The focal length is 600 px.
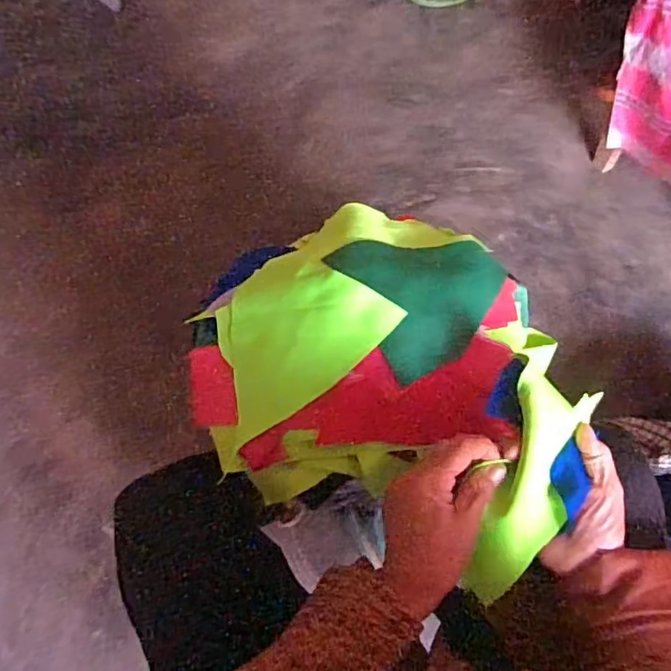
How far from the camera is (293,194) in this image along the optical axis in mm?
1246

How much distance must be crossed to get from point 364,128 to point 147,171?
0.458m

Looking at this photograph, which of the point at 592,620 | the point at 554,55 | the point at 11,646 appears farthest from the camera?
the point at 554,55

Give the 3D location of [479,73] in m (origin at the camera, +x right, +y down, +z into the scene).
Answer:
(0.310, -0.556, 1.268)

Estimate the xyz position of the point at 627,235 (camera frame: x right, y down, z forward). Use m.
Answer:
(0.534, -0.182, 1.051)

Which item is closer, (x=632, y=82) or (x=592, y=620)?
(x=592, y=620)

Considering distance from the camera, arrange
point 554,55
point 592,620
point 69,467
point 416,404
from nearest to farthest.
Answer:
point 592,620 → point 416,404 → point 69,467 → point 554,55

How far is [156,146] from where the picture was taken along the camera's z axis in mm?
1316

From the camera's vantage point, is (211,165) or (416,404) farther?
(211,165)

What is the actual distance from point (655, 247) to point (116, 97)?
1.160 metres

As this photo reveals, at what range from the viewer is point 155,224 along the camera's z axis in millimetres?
1256

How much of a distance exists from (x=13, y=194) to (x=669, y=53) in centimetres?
120.3

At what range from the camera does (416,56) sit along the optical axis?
1324mm

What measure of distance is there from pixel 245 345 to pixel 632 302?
74.5 cm

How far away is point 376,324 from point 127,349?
2.592ft

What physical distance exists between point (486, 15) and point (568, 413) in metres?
1.163

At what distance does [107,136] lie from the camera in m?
1.308

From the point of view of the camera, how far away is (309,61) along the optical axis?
1364 mm

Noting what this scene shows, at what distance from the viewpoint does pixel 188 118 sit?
1.340 m

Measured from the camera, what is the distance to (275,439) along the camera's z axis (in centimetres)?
54.7

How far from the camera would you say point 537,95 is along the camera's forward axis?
1.203 meters

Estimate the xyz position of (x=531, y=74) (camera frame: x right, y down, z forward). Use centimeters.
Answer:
(41.1, -54.2, 123.0)
